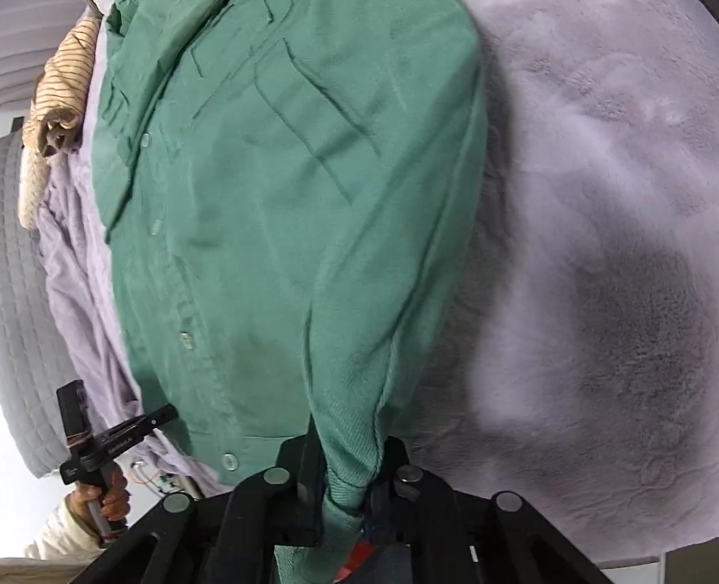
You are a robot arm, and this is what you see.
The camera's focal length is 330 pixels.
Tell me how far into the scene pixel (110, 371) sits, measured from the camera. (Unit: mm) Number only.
522
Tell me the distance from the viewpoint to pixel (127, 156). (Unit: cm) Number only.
26
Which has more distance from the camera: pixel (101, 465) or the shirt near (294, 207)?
pixel (101, 465)
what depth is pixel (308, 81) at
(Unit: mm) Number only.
98
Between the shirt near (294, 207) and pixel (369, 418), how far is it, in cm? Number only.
8
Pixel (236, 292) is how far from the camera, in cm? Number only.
15
